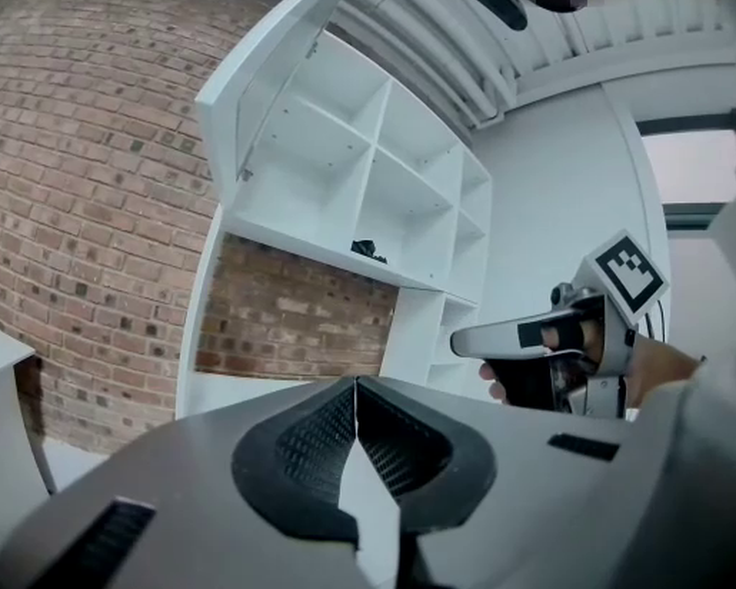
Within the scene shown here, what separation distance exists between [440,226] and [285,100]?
0.67 m

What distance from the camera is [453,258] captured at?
3.342 feet

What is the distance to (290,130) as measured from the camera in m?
0.48

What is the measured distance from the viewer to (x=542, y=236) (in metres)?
1.04

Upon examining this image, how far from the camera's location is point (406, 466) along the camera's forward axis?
0.08m

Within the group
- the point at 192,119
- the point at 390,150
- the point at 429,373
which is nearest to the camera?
the point at 192,119

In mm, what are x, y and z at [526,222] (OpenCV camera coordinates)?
(971, -417, 1110)

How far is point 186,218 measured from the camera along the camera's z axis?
507mm

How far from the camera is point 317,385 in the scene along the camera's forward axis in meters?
0.10

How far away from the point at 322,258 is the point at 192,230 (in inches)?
16.65

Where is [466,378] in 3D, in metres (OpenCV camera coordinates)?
(0.600, 0.516, 1.236)

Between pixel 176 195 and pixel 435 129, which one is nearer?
pixel 176 195

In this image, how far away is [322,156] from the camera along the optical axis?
1.940 feet

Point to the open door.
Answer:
(277, 49)

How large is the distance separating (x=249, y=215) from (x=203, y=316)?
1.394 feet

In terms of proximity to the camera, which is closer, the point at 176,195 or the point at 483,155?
the point at 176,195

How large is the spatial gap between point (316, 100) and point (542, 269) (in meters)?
1.37

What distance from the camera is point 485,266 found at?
917 mm
